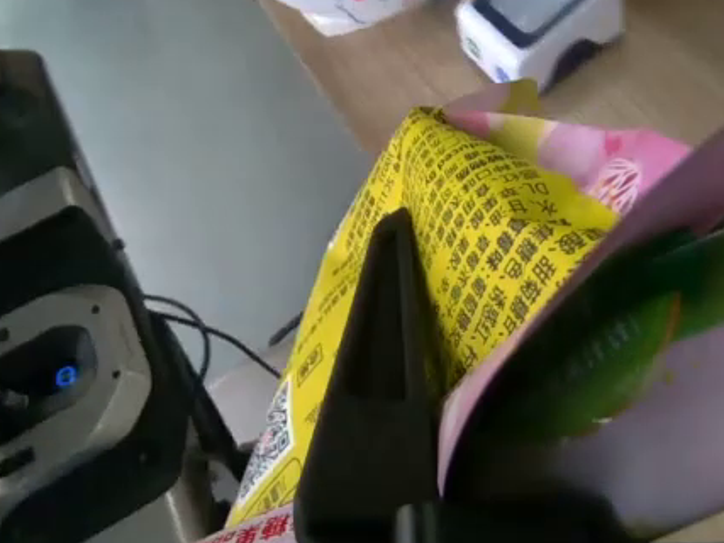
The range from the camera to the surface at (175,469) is 0.380 m.
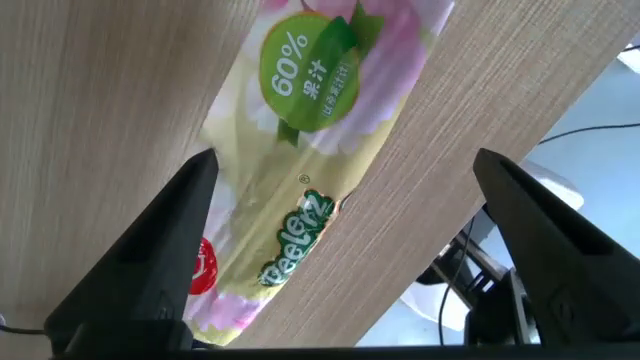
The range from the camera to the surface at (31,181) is 0.297 m.
